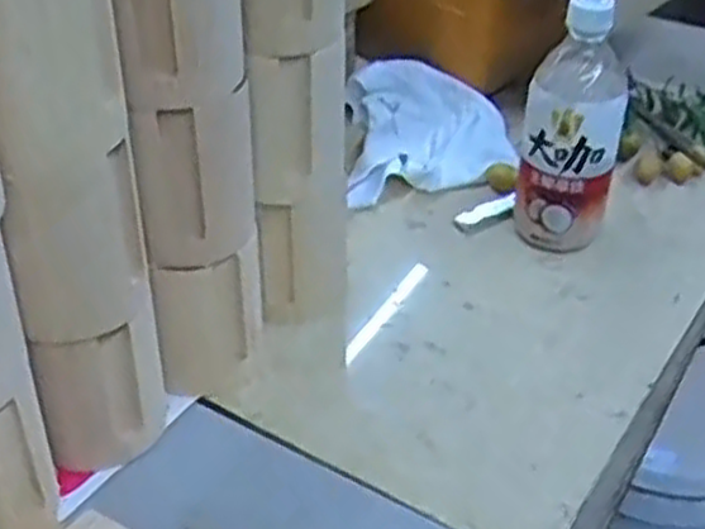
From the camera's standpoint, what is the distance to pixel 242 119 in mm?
527

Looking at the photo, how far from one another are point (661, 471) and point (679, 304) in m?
0.374

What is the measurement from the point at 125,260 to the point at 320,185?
15.8 centimetres

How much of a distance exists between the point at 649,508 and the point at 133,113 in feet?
2.423

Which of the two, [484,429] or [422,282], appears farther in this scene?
[422,282]

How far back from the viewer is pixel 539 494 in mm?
539

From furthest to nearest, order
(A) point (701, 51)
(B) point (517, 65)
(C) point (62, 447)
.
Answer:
(A) point (701, 51), (B) point (517, 65), (C) point (62, 447)

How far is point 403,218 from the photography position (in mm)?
749

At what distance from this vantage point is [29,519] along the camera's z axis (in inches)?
19.18

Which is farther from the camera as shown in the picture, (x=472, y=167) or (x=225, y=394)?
(x=472, y=167)

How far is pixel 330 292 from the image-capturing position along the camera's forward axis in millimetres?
657

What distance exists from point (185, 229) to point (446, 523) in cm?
21.5

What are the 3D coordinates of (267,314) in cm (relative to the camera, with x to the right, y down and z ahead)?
(-5.6, 3.3, 63.0)

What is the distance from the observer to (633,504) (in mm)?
995

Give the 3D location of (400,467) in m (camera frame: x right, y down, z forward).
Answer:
(0.028, 0.117, 0.548)

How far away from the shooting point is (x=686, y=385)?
1.000 metres

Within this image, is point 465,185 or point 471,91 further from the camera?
point 471,91

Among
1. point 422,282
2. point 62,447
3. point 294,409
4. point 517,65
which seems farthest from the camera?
point 517,65

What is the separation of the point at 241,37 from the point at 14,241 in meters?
0.156

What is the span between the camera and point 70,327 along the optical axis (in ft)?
1.602

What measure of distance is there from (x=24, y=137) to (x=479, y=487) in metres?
0.308

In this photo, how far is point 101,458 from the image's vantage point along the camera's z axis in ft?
1.787

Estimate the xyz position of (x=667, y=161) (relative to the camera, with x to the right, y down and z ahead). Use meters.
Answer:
(0.262, -0.086, 0.785)
